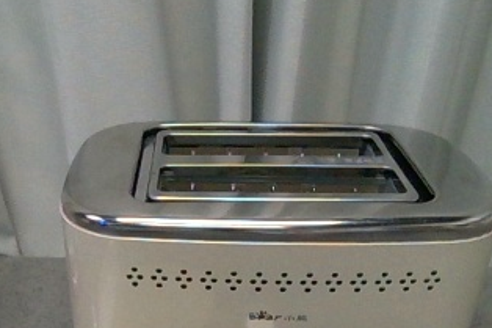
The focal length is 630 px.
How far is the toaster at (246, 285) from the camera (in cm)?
35.7
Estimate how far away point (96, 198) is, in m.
0.346
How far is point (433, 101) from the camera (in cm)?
54.7
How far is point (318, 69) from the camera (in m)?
0.566
